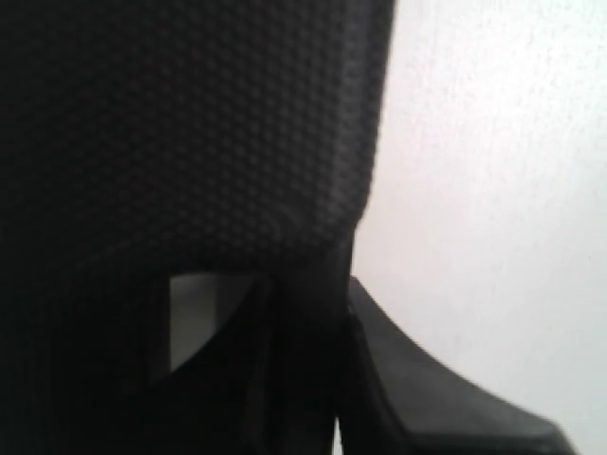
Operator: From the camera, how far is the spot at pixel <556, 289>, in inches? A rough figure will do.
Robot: 5 inches
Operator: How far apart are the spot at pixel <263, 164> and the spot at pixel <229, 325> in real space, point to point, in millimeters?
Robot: 39 millimeters
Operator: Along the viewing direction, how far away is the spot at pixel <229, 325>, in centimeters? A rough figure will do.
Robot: 9 centimeters
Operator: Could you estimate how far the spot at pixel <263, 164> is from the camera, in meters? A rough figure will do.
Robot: 0.07 meters
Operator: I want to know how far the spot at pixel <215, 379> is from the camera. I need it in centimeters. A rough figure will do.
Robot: 7 centimeters
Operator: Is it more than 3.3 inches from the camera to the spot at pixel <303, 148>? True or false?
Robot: false
